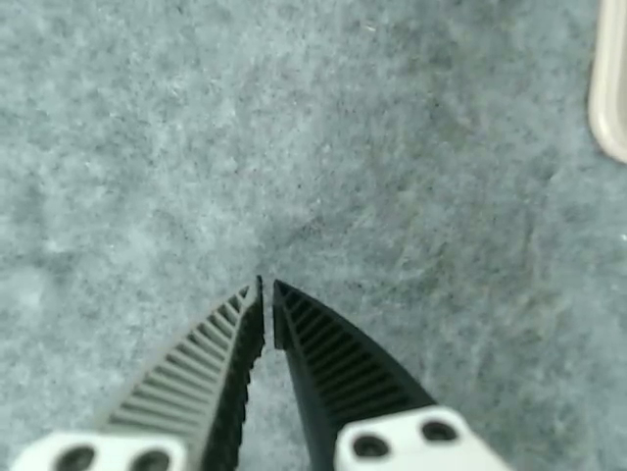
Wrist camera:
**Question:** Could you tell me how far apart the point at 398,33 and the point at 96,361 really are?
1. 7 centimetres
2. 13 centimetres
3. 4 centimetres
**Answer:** 2. 13 centimetres

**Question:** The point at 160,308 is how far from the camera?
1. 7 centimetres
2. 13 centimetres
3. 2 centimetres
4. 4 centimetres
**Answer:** 2. 13 centimetres

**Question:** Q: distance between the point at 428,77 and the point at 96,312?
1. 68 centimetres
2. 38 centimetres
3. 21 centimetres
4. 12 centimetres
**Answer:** 4. 12 centimetres

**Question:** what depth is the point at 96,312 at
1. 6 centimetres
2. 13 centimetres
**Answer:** 2. 13 centimetres

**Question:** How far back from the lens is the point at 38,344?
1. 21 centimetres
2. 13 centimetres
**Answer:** 2. 13 centimetres

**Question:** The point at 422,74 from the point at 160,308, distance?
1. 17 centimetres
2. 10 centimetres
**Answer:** 2. 10 centimetres

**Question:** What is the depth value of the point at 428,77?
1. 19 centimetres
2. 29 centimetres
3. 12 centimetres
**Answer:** 3. 12 centimetres

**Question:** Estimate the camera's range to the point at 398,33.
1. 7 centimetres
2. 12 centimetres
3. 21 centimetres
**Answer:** 2. 12 centimetres

